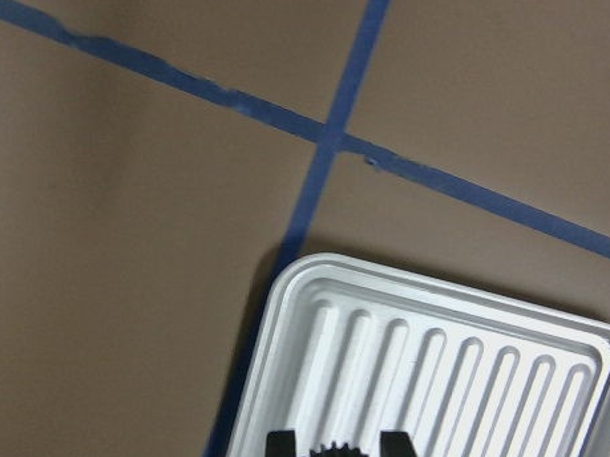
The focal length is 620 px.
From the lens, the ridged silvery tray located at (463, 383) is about 0.32 m away.
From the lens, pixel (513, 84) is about 0.30 m away.
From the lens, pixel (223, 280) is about 0.30 m away.
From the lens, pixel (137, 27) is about 0.28 m away.
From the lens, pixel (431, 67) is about 0.29 m away.
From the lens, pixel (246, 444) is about 0.32 m away.
